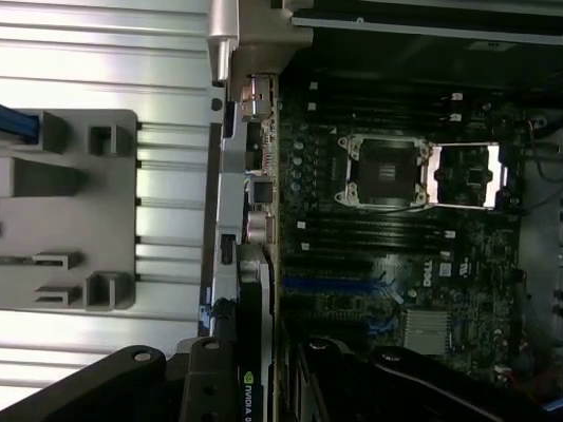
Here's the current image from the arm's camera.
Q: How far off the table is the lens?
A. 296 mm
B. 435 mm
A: B.
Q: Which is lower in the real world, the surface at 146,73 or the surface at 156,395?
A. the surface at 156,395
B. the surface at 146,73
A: B.
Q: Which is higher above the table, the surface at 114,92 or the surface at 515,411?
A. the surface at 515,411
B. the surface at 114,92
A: A.
